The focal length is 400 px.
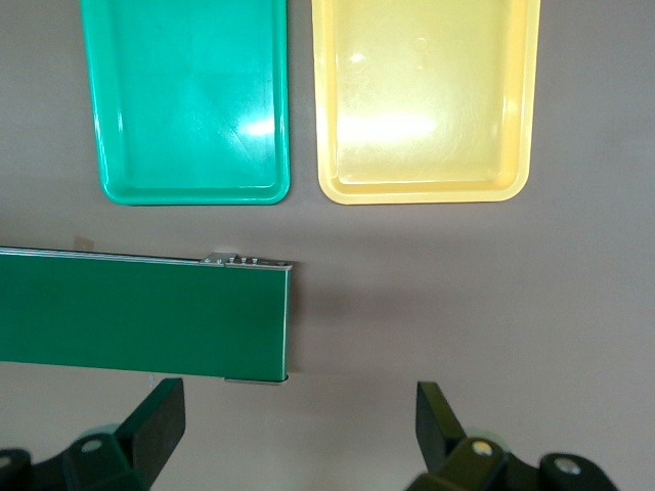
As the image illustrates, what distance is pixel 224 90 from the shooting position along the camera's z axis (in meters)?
0.515

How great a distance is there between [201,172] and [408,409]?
0.456 metres

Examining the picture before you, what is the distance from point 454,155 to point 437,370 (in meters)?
0.306

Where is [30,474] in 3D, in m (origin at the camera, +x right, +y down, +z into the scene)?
(-0.077, 0.058, 0.101)

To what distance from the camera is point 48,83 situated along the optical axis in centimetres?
52.2

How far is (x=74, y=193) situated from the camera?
0.550 m

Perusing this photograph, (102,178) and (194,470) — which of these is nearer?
(102,178)

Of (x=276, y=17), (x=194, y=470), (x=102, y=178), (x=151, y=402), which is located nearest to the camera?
(x=151, y=402)

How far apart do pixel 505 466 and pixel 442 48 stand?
507mm

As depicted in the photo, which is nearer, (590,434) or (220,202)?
(220,202)

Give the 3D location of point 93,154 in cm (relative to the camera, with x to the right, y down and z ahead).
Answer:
(-32.4, -12.6, 53.8)

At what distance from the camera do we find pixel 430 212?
533mm

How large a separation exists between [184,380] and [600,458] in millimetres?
640

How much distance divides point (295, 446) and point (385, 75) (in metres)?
0.554

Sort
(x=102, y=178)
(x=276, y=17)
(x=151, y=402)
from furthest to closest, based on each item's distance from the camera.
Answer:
(x=102, y=178) > (x=276, y=17) > (x=151, y=402)

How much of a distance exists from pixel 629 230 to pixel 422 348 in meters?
0.322

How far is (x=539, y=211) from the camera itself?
52.8 cm

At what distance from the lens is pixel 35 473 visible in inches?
4.03

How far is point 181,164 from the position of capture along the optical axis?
53.6 centimetres

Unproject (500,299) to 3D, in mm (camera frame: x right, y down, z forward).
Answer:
(239, 73, 553)

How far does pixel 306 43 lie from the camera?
1.637 feet

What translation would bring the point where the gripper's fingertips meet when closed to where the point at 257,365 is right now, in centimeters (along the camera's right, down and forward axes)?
(-8.4, 9.5, 35.1)

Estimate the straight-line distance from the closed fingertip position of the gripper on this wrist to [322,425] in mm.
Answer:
487

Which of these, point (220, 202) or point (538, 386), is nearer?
point (220, 202)

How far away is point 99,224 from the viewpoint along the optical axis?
1.826 ft

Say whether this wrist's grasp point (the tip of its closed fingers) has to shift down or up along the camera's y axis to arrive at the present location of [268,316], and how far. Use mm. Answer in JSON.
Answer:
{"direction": "down", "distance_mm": 28}

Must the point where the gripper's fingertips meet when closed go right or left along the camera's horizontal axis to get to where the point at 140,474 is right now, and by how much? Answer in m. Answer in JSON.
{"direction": "left", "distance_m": 0.045}
